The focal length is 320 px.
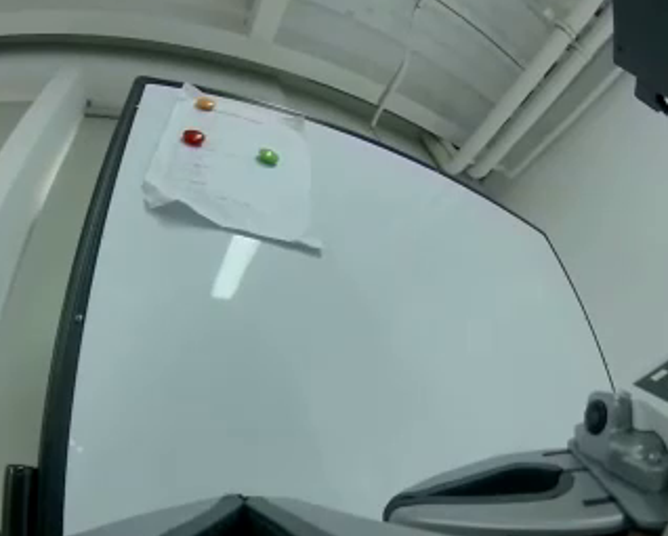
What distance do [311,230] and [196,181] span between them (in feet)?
0.485

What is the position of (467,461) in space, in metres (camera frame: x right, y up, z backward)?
(0.156, -0.197, -0.304)

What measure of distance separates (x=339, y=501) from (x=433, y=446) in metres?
0.126

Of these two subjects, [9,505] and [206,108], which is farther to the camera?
[206,108]

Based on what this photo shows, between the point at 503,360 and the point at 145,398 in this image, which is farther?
the point at 503,360

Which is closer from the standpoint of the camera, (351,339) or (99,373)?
(99,373)

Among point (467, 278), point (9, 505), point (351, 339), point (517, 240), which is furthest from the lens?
point (517, 240)

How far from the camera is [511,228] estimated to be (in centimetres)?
86.4

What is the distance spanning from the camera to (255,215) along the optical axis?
14.17 inches

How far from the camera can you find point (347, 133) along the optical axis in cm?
64.4

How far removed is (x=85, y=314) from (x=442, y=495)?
0.272 m

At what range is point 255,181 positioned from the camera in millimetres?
399

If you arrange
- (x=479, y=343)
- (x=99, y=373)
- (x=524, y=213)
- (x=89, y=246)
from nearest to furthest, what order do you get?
(x=99, y=373) → (x=89, y=246) → (x=479, y=343) → (x=524, y=213)

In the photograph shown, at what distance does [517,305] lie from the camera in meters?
0.592

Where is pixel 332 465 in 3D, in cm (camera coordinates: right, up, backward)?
(0.6, -15.9, -22.9)

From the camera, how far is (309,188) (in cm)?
44.9

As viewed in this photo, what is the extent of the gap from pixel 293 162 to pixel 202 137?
133 mm

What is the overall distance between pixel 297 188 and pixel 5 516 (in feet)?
1.491

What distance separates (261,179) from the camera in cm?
40.8

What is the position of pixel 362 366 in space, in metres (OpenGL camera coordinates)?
(0.030, -0.095, -0.306)

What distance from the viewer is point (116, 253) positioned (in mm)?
244

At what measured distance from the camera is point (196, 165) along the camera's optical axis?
1.206ft

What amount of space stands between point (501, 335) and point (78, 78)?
1558 mm
